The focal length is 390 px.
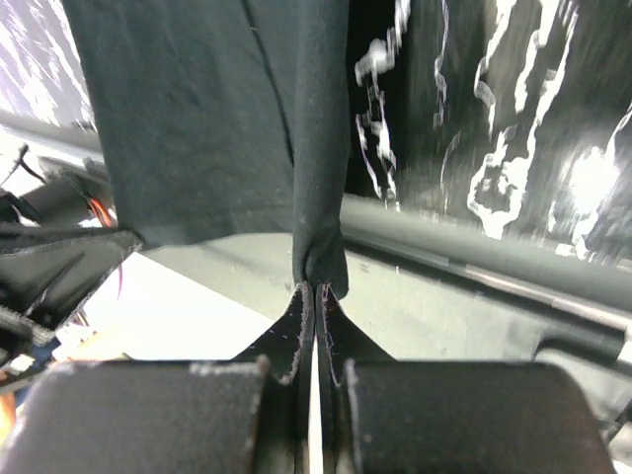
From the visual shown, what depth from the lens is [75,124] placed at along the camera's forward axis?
408mm

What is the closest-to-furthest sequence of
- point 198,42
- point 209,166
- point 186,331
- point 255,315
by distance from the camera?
point 198,42 < point 209,166 < point 255,315 < point 186,331

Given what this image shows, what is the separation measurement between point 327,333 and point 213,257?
305 mm

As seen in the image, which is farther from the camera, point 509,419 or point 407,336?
point 407,336

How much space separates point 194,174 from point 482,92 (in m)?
0.190

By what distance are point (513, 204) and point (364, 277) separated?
0.371 feet

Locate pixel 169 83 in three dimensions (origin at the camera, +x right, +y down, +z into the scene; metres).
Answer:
(-0.096, -0.101, 0.245)

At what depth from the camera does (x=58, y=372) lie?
3.4 cm

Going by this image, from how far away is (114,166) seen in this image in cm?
28.2

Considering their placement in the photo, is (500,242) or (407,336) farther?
(407,336)

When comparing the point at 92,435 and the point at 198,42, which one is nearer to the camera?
the point at 92,435

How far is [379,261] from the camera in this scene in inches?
9.75

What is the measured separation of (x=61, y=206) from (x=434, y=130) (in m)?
0.435

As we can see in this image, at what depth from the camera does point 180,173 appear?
0.887 feet

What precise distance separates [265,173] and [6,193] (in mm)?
331

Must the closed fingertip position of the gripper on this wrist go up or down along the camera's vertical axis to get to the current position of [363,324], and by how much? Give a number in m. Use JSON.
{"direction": "down", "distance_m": 0.044}

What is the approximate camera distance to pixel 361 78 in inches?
7.36

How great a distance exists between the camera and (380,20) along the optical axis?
0.547 feet

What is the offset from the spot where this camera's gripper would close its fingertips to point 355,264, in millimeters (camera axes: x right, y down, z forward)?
(25, -4, 113)

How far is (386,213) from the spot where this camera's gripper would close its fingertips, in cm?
9.2

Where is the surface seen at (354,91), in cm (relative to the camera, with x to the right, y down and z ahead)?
(1.7, -7.5, 19.3)

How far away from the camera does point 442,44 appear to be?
15.7cm

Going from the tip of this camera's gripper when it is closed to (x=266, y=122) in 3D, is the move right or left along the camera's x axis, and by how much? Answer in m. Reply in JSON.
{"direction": "left", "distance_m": 0.030}

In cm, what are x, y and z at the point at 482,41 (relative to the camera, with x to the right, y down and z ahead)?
(6.3, -7.7, 14.9)

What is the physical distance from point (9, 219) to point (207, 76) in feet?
1.001

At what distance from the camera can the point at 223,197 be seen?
0.270 meters

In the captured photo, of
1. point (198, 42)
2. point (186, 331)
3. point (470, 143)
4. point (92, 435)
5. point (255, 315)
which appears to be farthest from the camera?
point (186, 331)
